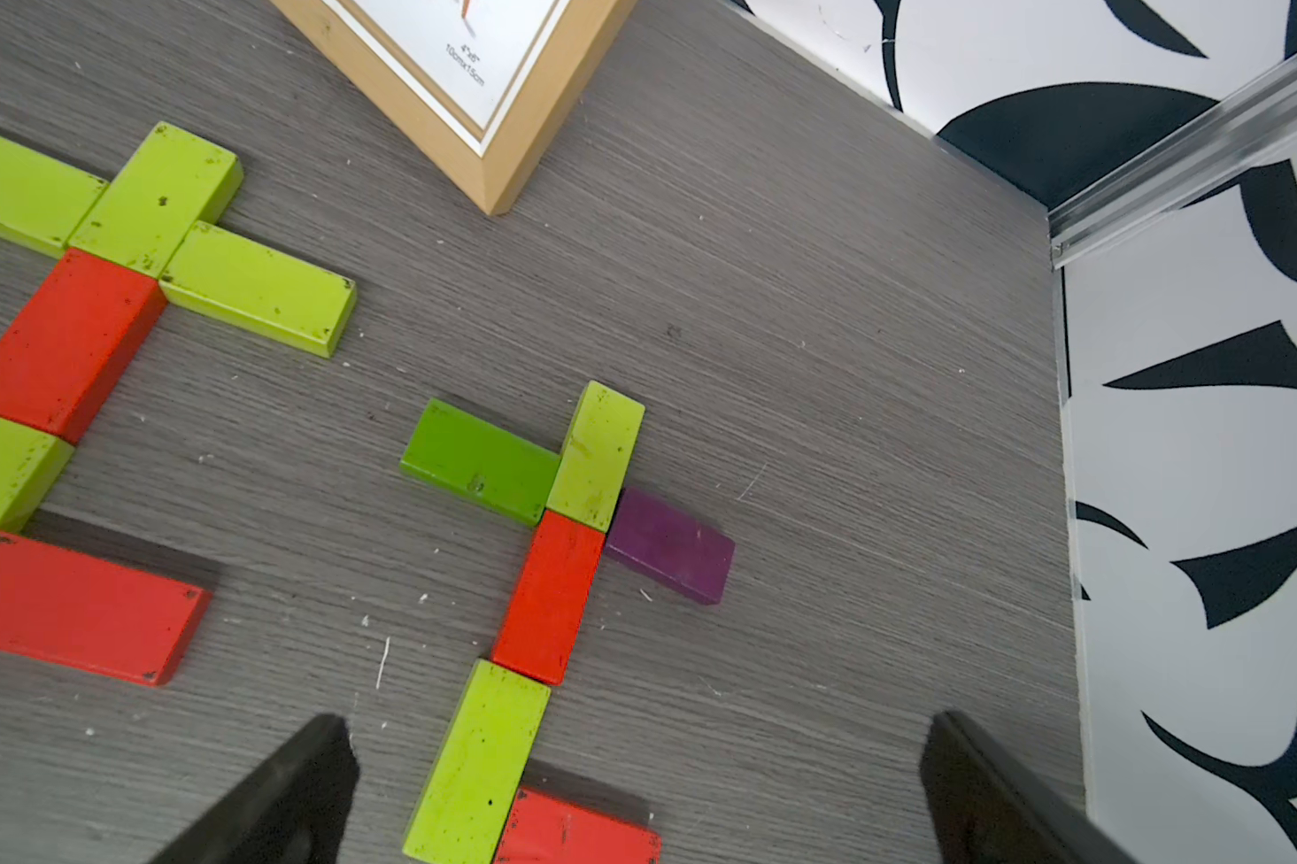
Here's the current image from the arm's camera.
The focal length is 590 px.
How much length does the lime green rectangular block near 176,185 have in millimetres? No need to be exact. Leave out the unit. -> 57
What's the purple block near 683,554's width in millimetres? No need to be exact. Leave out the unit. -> 31
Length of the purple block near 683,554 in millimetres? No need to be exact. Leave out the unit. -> 58
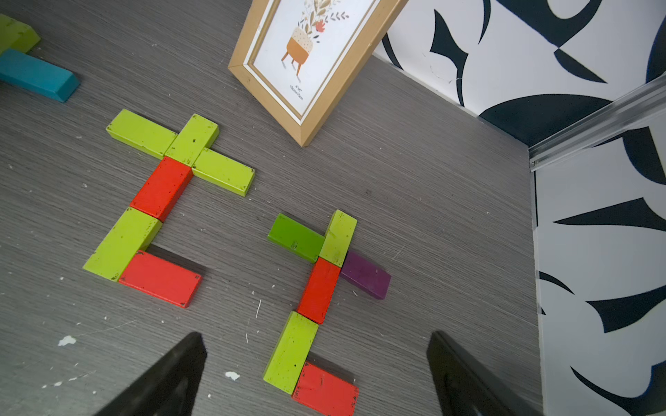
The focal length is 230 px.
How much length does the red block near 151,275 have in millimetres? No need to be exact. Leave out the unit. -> 61
